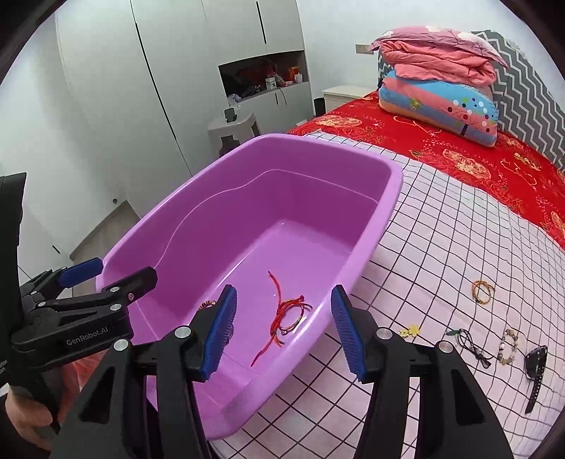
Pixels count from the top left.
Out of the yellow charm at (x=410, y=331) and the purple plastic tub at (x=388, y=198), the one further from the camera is the yellow charm.
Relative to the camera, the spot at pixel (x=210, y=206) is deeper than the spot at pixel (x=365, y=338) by 24.1 centimetres.
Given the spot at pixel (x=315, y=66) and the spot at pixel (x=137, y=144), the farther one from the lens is the spot at pixel (x=315, y=66).
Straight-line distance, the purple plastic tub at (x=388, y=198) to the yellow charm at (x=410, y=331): 21.9 centimetres.
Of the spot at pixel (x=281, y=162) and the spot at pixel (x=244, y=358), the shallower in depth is the spot at pixel (x=244, y=358).
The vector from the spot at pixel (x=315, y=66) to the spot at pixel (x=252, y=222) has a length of 221.2 centimetres.
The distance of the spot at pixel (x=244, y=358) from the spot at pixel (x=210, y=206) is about 24.0 centimetres.
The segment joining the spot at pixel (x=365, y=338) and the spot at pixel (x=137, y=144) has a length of 160.4 centimetres.
